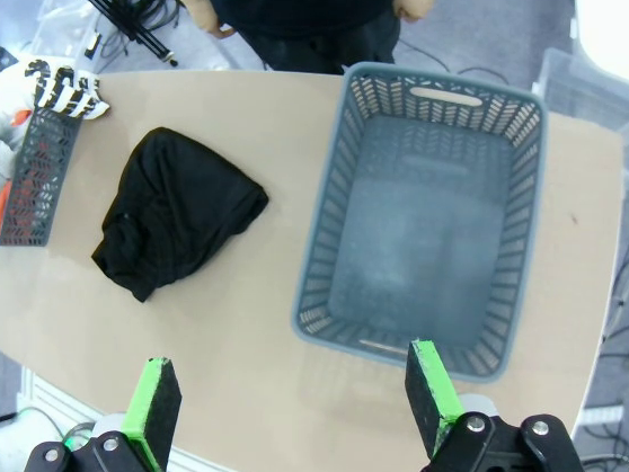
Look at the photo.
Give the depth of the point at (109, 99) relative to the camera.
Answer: 655 mm
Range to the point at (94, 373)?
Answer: 608 mm
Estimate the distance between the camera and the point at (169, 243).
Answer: 543 mm
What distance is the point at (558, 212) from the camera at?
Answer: 468 mm
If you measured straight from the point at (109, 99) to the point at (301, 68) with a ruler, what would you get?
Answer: 393 mm
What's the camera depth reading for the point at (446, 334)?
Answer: 484 mm
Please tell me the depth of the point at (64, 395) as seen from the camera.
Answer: 788 mm
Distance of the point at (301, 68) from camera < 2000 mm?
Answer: yep
